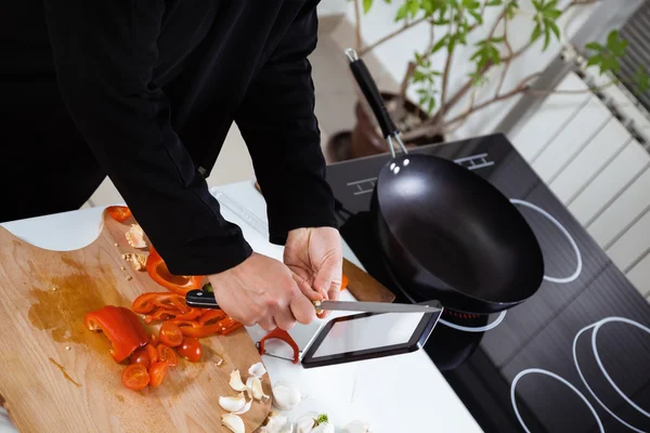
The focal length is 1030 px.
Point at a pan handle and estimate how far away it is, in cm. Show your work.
Location: (375, 100)
Edges: (349, 48), (405, 153)
Apparent span = √((405 - 349)² + (153 - 48)²) = 119 px
Real span ≈ 18.2 cm
Depth = focal length · real span / apparent span = 1030 · 18.2 / 119 = 157.5 cm
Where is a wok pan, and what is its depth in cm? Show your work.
Location: (447, 226)
Edges: (346, 51), (510, 306)
Apparent span = √((510 - 346)² + (306 - 51)²) = 303 px
Real span ≈ 46.5 cm
Depth = focal length · real span / apparent span = 1030 · 46.5 / 303 = 158.1 cm
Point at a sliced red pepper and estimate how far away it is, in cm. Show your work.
Location: (118, 329)
Edges: (94, 311), (140, 346)
Apparent span = √((140 - 94)² + (346 - 311)²) = 58 px
Real span ≈ 7.0 cm
Depth = focal length · real span / apparent span = 1030 · 7.0 / 58 = 124.3 cm
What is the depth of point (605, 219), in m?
2.16
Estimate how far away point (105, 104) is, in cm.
112.4
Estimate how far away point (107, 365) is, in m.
1.24
